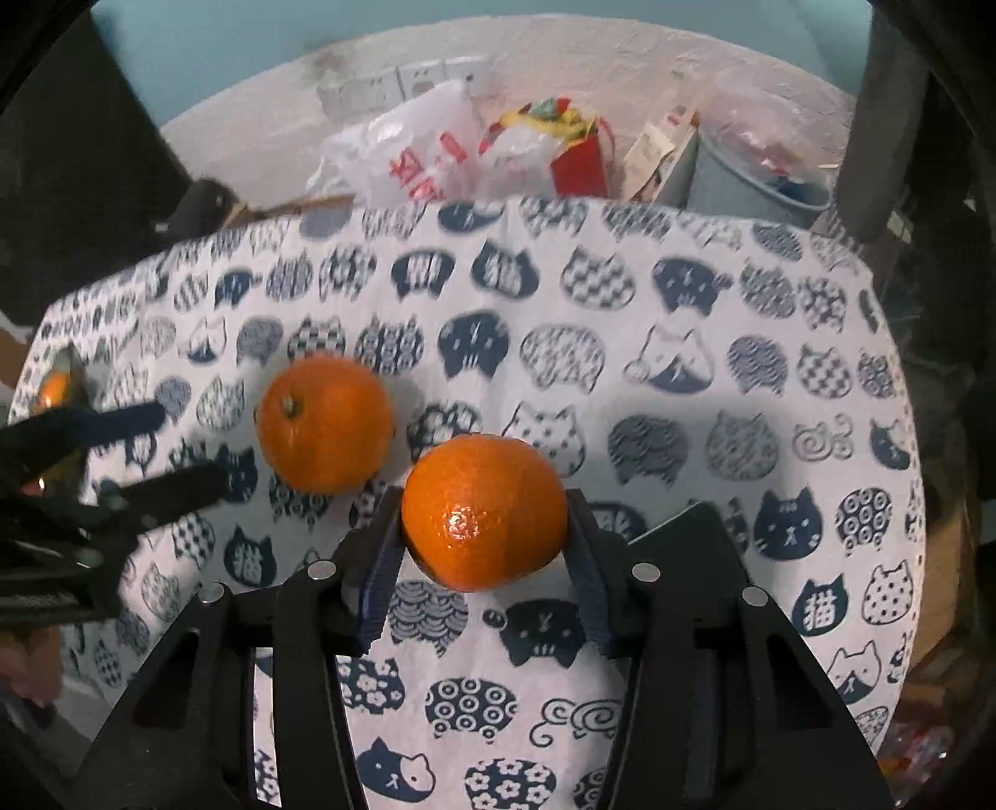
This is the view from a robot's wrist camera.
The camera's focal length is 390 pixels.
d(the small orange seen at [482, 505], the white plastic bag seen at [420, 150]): 24 in
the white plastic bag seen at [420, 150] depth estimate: 21 in
